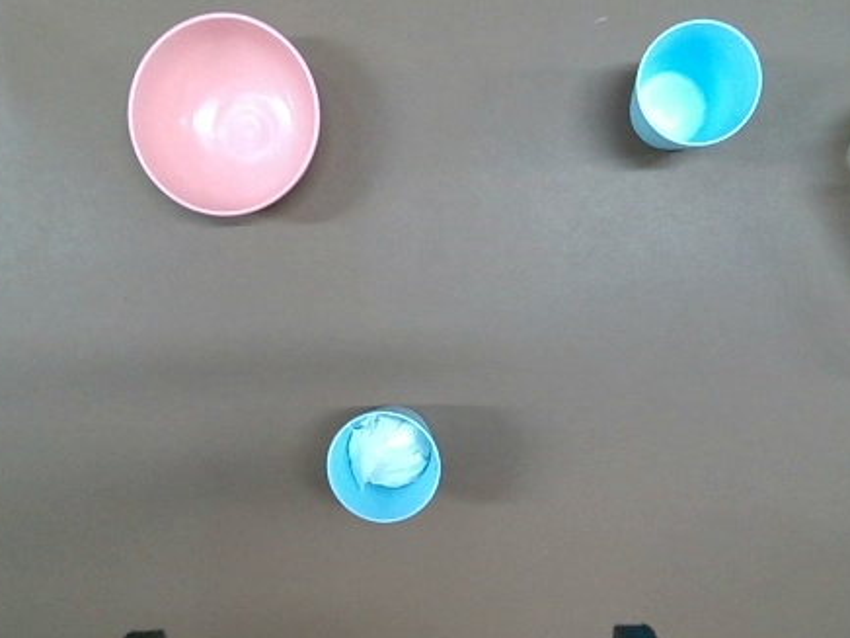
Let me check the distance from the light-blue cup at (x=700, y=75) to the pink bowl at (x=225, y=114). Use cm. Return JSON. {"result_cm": 34}
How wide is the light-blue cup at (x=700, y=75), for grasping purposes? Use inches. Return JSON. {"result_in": 3}
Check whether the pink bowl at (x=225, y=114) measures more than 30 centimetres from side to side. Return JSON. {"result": false}
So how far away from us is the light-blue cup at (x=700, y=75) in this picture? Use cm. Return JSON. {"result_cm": 52}
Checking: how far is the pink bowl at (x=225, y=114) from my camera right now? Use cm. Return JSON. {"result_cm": 55}
